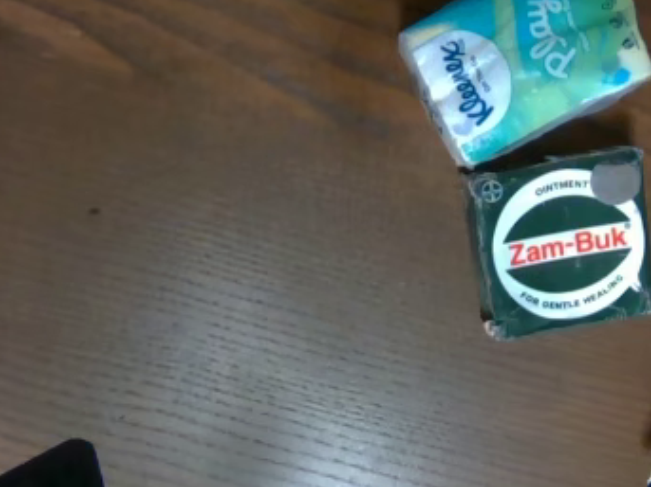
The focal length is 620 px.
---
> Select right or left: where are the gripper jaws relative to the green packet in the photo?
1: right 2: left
2
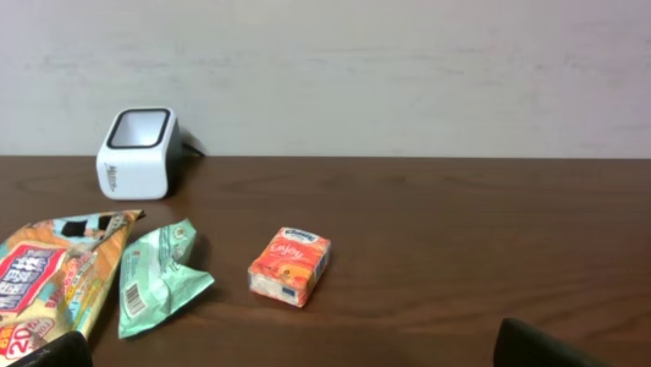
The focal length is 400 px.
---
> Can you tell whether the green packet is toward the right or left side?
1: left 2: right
1
